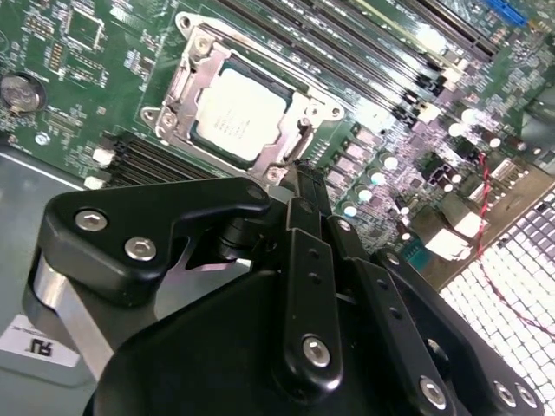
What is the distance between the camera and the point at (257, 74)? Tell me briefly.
Depth: 18.5 cm.
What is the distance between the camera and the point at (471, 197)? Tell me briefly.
Depth: 21.3 cm.
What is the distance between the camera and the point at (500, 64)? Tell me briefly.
Depth: 18.6 cm.
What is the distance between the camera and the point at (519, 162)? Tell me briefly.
Depth: 20.6 cm.
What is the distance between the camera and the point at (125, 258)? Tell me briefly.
Depth: 6.8 cm.
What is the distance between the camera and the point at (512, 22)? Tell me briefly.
Depth: 17.3 cm.
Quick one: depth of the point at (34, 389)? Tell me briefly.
Close to 12.7 cm.
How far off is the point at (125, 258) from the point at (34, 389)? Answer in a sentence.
I'd say 10.3 cm.
